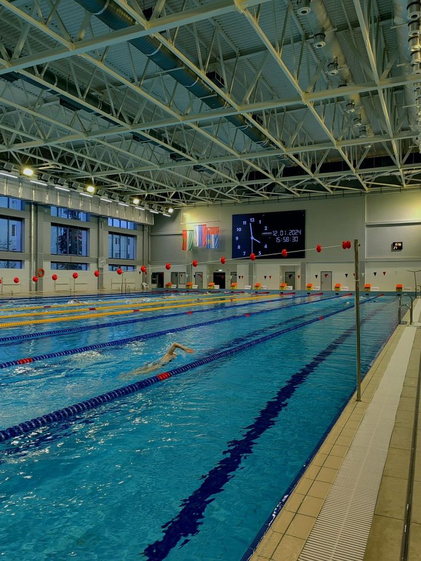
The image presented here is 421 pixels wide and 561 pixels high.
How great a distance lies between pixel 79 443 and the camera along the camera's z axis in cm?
342

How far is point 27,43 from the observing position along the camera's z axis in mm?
8703

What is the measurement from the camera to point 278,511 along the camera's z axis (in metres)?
2.41

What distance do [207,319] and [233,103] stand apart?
6061mm

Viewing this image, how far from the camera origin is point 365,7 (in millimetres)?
7258

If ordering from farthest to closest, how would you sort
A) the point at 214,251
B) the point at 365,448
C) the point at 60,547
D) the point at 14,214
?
the point at 214,251 > the point at 14,214 > the point at 365,448 > the point at 60,547

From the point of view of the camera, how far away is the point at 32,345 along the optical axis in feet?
25.6

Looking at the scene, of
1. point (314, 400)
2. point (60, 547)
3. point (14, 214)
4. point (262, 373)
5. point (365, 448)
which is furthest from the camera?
point (14, 214)

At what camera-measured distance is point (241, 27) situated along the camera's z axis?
31.3 ft

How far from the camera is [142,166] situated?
61.1ft

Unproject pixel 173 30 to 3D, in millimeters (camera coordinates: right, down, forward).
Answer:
(-829, -5626, 9133)

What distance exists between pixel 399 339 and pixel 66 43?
838cm

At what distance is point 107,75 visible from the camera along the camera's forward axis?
1204 cm

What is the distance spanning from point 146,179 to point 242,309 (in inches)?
397

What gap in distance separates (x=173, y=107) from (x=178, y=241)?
19321 millimetres

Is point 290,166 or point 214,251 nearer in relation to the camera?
point 290,166

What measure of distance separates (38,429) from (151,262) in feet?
95.1

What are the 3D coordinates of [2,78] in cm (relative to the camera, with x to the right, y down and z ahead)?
(-542, -526, 1057)

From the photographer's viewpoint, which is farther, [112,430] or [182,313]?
[182,313]

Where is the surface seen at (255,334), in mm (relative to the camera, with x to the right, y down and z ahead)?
(1012, 1212, 9164)

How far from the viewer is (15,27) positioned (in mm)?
8812

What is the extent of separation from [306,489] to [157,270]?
30.2 metres

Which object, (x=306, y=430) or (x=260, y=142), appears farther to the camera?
(x=260, y=142)
